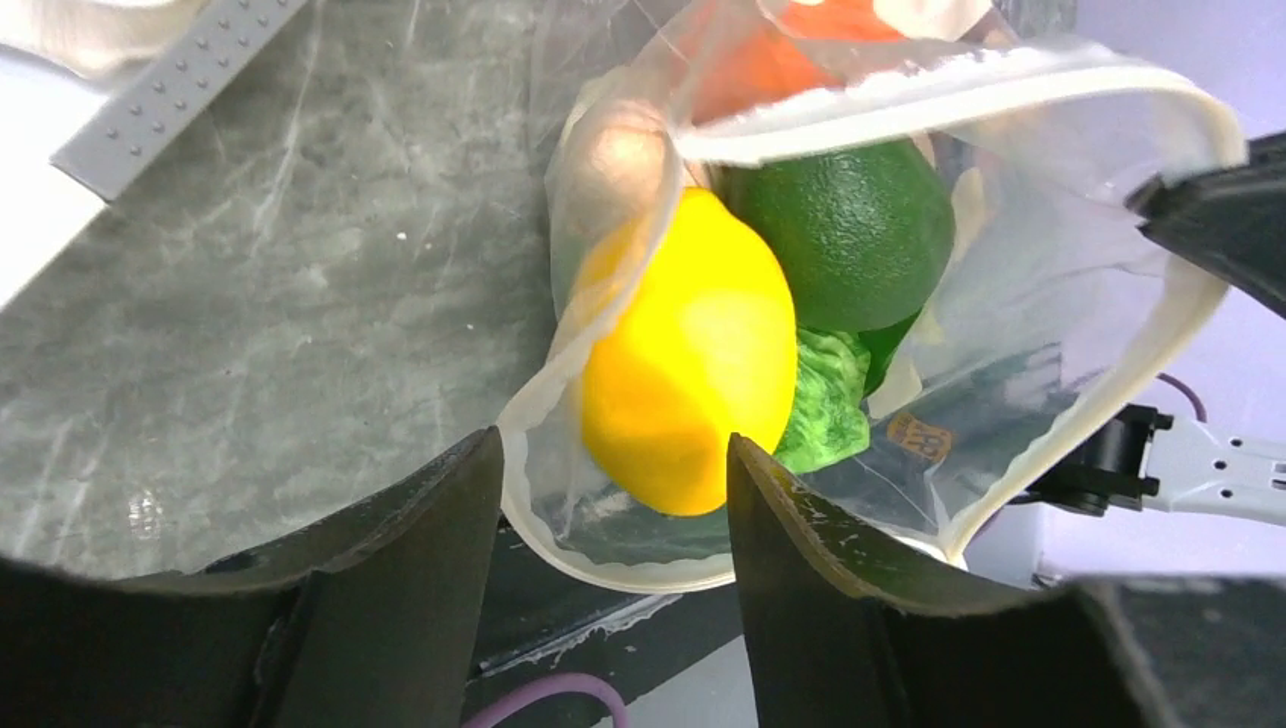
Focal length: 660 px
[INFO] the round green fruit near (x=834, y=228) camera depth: 18.3 cm.
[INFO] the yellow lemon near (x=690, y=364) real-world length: 7.5 cm.
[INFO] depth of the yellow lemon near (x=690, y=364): 15.7 cm.
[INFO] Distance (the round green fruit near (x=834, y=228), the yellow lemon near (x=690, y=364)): 6.3 cm.
